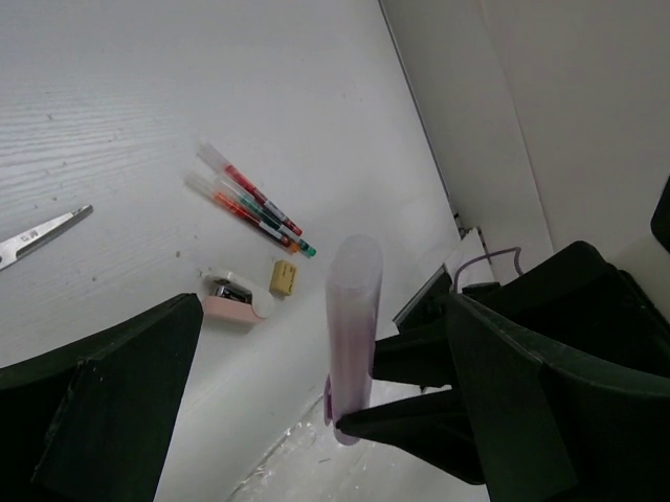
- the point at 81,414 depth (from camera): 3.2 in.
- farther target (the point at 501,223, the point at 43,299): The point at 501,223.
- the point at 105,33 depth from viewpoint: 13.3 in.
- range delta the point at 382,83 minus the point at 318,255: 7.8 in.
